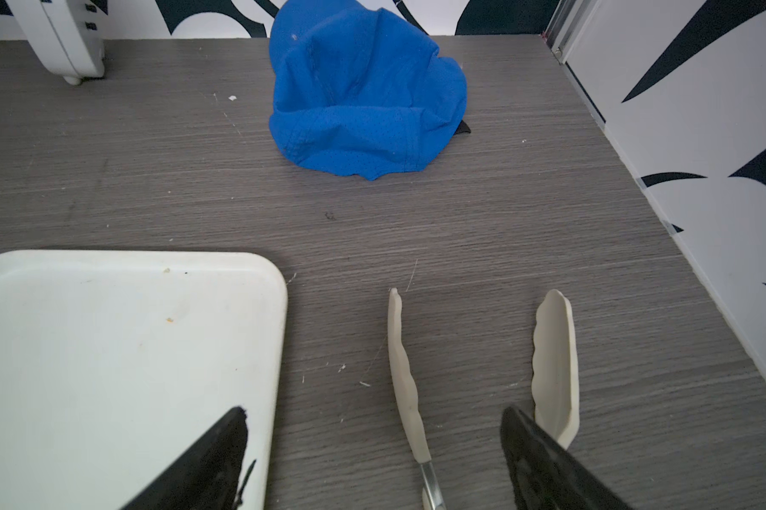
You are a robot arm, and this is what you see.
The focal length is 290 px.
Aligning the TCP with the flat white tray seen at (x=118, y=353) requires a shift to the left.
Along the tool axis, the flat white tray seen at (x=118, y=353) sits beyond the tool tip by 8 centimeters.
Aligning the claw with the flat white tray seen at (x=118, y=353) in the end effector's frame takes 16 centimeters left and 5 centimeters down.
